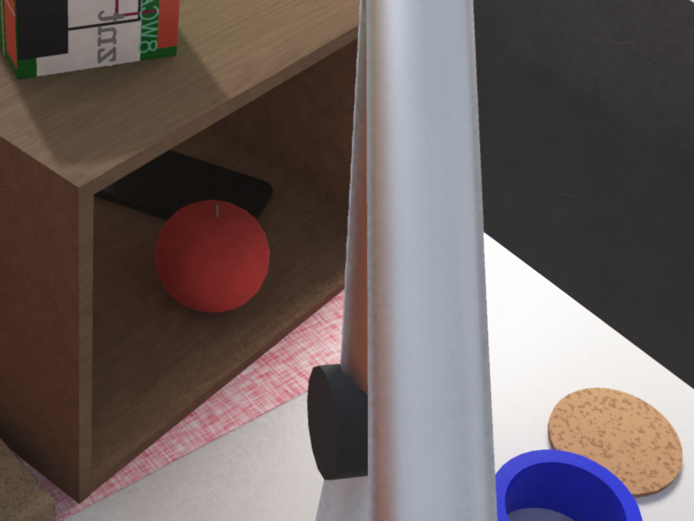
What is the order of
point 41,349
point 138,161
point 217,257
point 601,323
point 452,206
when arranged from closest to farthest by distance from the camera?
1. point 452,206
2. point 138,161
3. point 41,349
4. point 217,257
5. point 601,323

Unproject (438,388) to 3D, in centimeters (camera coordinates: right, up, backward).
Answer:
(3.0, -4.2, -40.4)

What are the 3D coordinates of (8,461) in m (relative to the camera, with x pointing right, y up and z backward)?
(-0.202, -0.120, -0.734)

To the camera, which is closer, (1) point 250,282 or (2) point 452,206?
(2) point 452,206

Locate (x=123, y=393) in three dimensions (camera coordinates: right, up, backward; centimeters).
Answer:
(-14.9, -8.8, -81.7)

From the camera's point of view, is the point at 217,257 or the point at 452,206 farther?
the point at 217,257

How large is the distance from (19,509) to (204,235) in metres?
0.23

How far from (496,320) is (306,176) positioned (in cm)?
19.7

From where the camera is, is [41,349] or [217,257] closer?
[41,349]

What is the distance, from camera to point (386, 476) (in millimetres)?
399

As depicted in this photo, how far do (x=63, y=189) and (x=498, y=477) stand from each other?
12.94 inches

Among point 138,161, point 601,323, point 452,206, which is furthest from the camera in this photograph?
point 601,323

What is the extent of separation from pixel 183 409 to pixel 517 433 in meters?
0.23

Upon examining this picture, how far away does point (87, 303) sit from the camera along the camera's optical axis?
652mm

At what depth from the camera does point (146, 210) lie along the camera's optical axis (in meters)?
0.95

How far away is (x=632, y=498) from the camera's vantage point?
76.4cm

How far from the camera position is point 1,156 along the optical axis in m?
0.62

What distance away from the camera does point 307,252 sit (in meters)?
0.95

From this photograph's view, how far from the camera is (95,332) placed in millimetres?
854

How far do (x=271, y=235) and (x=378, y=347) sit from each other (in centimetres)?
54.4

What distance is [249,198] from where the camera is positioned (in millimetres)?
974

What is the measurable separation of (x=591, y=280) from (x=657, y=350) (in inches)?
3.87

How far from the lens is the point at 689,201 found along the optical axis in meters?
1.15
